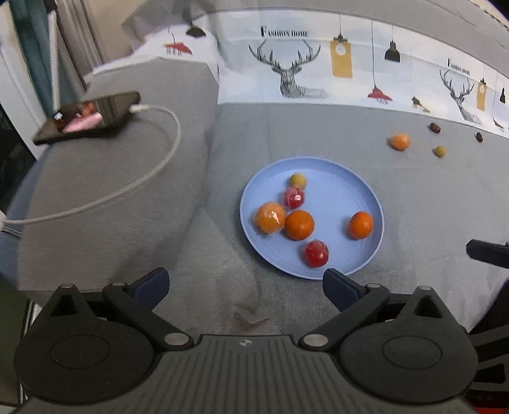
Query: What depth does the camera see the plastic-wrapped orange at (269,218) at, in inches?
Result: 11.4 in
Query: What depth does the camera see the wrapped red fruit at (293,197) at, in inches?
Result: 12.4 in
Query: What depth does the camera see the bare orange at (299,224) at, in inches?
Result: 11.3 in
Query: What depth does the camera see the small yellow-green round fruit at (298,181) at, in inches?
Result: 13.6 in
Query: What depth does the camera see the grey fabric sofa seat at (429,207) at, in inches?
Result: 12.5 in
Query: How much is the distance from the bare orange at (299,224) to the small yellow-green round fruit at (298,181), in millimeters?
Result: 86 mm
